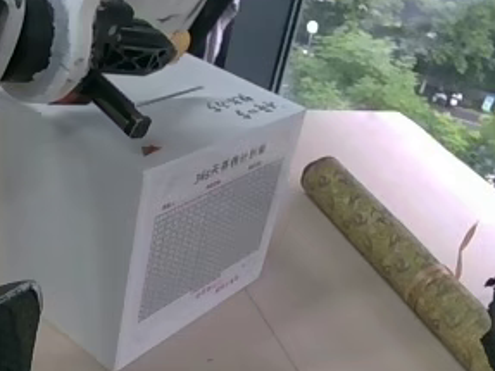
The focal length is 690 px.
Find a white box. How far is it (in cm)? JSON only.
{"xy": [131, 240], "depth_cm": 36.2}
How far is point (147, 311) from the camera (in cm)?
40.7
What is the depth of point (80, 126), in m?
0.365
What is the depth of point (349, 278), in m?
0.559
